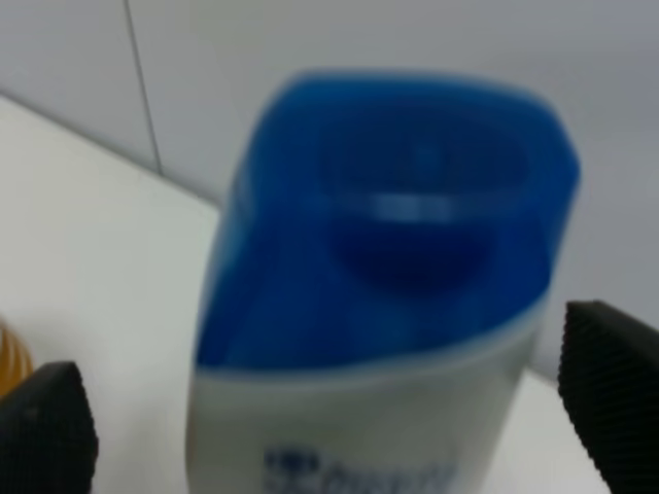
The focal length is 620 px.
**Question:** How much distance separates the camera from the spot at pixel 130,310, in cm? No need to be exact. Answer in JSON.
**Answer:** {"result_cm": 29}

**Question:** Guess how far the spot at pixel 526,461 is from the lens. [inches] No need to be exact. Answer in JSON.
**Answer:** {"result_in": 9}

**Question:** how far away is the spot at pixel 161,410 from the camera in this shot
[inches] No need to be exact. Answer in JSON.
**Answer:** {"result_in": 10}

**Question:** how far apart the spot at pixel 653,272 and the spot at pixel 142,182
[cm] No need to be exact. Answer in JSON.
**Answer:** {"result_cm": 27}

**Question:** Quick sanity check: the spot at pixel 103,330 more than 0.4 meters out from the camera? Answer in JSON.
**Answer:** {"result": false}

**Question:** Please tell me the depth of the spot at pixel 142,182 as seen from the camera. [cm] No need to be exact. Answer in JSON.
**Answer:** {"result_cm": 36}

